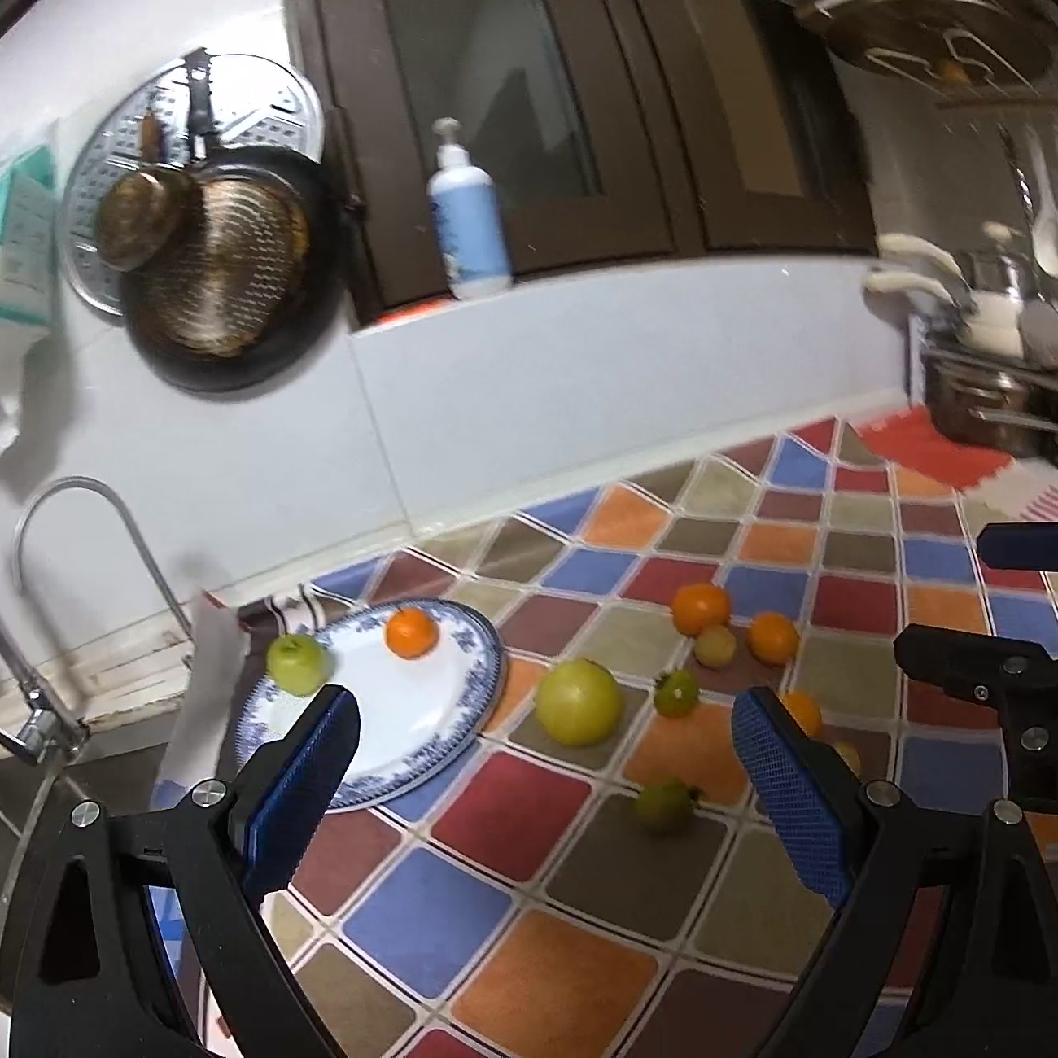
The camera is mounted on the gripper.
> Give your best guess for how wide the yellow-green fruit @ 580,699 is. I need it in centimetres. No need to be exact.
Maybe 5 centimetres.
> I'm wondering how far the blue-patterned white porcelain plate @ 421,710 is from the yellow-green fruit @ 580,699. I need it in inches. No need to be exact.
Around 5 inches, point to point.
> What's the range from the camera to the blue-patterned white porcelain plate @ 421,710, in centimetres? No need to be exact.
About 33 centimetres.
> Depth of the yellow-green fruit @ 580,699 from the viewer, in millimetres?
I'd estimate 261 millimetres.
